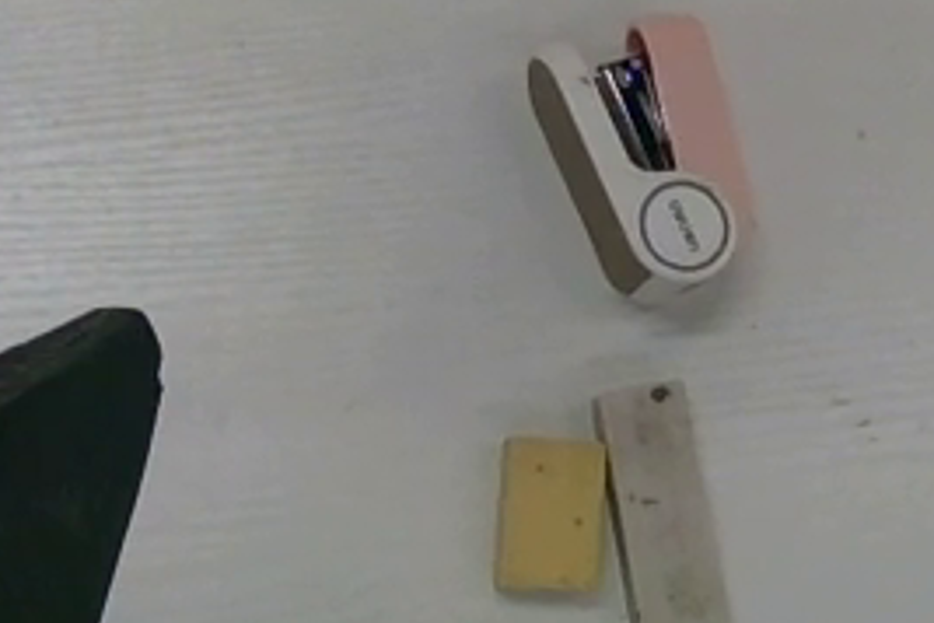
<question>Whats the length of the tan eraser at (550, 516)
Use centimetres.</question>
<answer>3.4 cm.</answer>
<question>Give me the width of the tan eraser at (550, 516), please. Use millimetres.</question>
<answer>23 mm.</answer>
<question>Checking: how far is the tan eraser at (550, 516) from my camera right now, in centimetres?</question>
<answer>29.3 cm.</answer>
